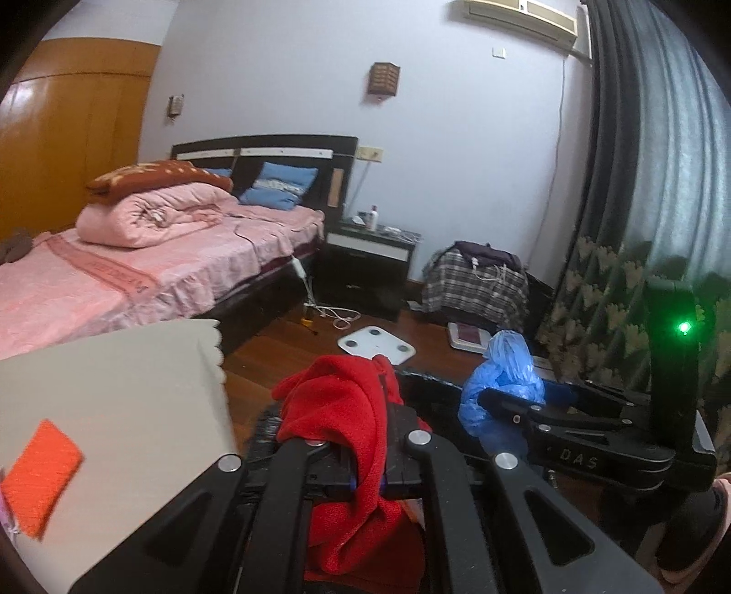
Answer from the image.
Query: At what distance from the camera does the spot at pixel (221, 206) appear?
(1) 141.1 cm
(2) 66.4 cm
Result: 1
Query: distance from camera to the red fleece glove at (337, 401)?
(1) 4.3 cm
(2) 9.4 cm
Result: 2
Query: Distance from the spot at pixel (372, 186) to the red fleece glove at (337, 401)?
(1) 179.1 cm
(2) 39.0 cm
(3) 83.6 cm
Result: 1
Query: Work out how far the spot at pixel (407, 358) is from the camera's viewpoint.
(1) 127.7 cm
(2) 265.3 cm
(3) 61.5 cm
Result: 1
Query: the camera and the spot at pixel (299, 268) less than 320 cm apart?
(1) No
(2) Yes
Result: 2
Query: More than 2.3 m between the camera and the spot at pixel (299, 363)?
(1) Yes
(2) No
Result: 2
